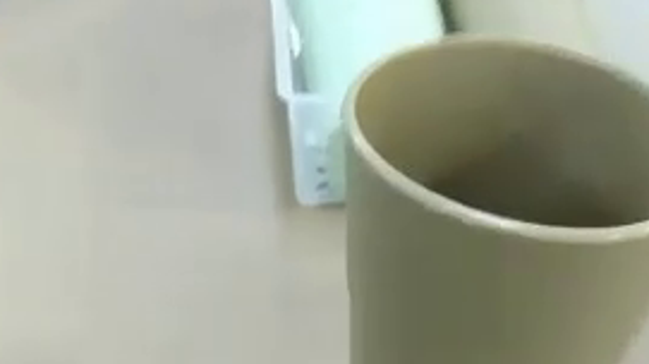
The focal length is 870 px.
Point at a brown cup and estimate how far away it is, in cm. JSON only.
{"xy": [525, 183], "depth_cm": 24.3}
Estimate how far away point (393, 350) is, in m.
0.207
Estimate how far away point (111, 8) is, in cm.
59.5
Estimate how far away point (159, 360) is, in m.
0.348
